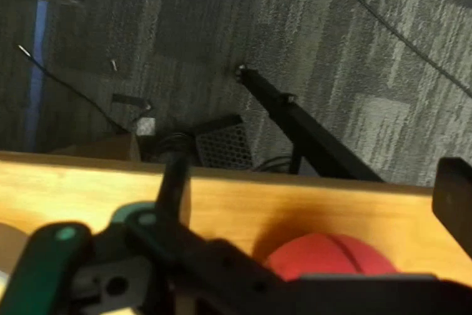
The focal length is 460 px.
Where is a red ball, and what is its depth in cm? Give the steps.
Pixel: (321, 252)
Endpoints: (267, 258), (378, 252)
Size in pixels = sqrt((378 - 267)^2 + (258 - 252)^2) = 111 px
Actual size: about 8.3 cm
Depth = focal length * actual size / size in pixels = 460 * 8.3 / 111 = 34.4 cm
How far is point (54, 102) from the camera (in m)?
1.206
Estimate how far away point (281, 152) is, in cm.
134.3
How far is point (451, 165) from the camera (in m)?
0.152
